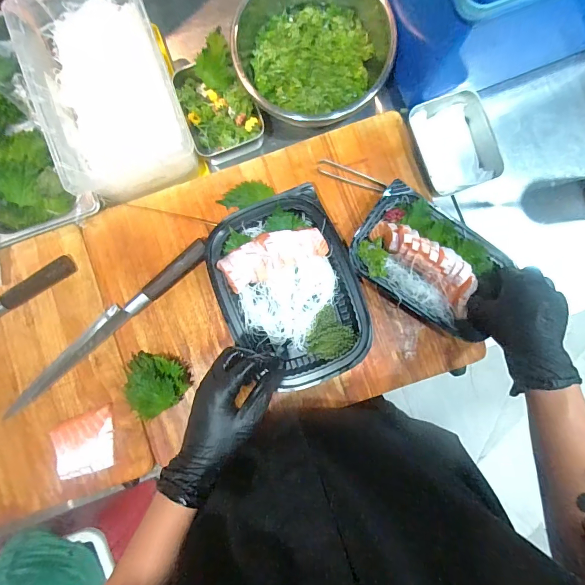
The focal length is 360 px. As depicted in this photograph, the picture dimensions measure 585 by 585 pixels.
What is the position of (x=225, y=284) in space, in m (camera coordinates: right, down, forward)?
(-0.091, -0.011, 0.499)

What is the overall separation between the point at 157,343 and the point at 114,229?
0.176 meters

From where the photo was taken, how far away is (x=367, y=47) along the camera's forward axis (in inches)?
20.68

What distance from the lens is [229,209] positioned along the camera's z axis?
0.523m

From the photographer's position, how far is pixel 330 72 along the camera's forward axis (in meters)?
0.522

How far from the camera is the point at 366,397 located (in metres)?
0.512

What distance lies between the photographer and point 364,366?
0.515 meters

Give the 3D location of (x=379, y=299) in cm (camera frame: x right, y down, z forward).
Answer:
(12.2, 0.9, 51.1)

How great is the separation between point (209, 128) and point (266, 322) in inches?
12.02

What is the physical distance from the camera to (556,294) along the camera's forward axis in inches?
16.34

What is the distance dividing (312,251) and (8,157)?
474mm

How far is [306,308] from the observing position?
1.651 feet

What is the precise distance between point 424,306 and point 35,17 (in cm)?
64.0

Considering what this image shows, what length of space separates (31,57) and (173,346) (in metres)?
0.403

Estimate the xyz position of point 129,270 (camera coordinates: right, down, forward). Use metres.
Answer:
(-0.236, -0.032, 0.526)

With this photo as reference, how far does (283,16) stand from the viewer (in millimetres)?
525

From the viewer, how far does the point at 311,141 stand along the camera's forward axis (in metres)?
0.520

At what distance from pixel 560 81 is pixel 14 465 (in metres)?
1.000
